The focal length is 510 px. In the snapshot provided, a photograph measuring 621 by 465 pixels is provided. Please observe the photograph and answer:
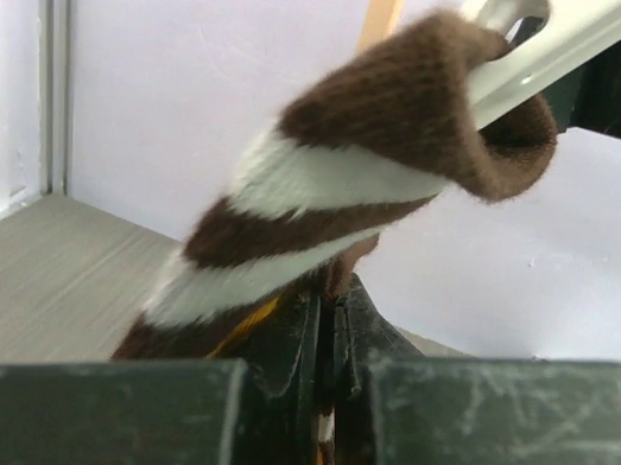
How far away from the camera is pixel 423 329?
0.71 metres

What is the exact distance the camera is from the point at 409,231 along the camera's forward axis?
65.3 cm

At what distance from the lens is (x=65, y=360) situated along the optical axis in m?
0.51

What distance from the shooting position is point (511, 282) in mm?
645

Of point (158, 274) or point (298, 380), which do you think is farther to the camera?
point (158, 274)

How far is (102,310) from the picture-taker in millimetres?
578

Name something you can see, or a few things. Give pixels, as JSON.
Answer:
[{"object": "cuff", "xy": [372, 164]}, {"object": "white hanger bar", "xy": [615, 10]}]

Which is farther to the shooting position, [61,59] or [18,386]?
[61,59]

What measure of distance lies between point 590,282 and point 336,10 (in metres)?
0.45

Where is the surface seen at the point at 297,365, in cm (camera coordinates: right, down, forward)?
(-0.2, 2.0, 7.9)

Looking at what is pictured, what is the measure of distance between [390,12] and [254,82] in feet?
0.84

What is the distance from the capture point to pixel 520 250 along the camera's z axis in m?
0.62

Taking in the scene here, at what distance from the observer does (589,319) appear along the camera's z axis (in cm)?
63.8

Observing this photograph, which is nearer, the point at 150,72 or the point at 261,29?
the point at 261,29

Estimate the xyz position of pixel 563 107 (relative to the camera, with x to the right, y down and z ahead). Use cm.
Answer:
(9.5, -4.7, 18.6)

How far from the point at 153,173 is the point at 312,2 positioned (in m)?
0.32

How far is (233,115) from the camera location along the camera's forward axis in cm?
65.2

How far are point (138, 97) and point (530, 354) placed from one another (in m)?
0.62
